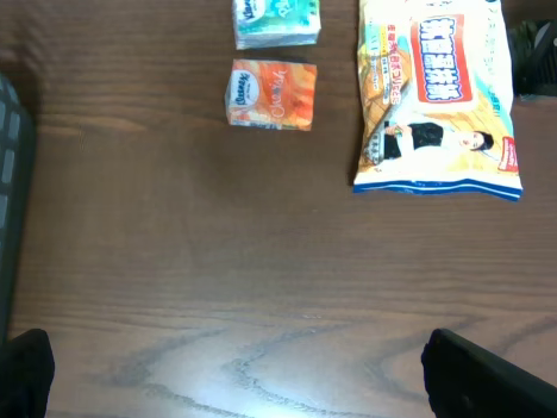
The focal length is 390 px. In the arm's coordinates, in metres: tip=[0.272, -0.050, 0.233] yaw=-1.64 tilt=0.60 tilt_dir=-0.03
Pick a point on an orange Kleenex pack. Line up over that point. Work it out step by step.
Orange Kleenex pack: pixel (271, 85)
Where the gripper would land: (240, 293)
Offset right in the image ≈ 0.026 m
Offset up in the image ≈ 0.174 m
Image right, in the arm's axes = (cos(yaw), sin(yaw)) = (cos(-1.64), sin(-1.64)) = (-0.069, -0.998)
Image up, in the arm's axes = (-sin(yaw), cos(yaw)) = (0.998, -0.069)
Move = offset right · image right + offset up · image up = 0.026 · (-0.069, -0.998) + 0.174 · (0.998, -0.069) = (0.172, -0.038) m
New position = tip + move = (0.272, -0.050) + (0.172, -0.038) = (0.444, -0.088) m
Length of the move = √(0.172² + (-0.038)²) = 0.176 m
Lined up before the move (within 0.02 m)? 0.176 ≥ 0.02, so no
